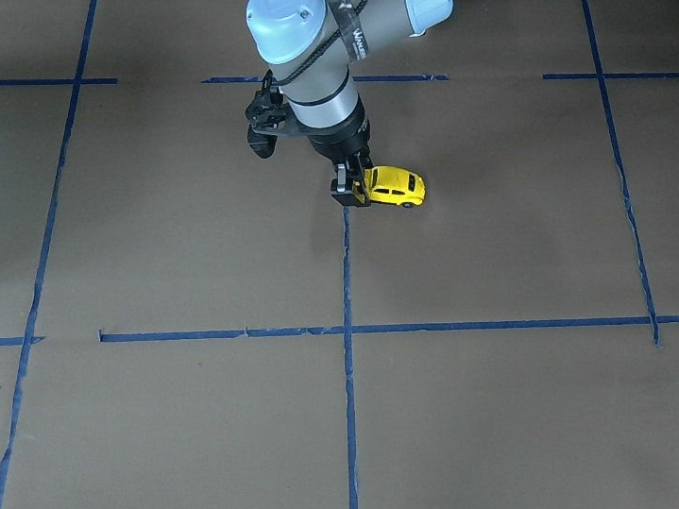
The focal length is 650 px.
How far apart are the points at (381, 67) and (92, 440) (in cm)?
65.5
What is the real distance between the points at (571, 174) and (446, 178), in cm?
18.4
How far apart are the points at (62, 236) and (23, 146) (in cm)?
16.1
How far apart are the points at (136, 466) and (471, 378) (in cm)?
41.0
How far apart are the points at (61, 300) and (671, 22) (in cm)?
101.2
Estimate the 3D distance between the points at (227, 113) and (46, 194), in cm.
27.0
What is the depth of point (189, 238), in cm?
88.0
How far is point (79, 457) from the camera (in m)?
0.756
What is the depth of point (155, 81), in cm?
97.6
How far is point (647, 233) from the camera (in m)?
0.913
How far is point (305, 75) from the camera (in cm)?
64.5
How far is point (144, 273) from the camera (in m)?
0.852
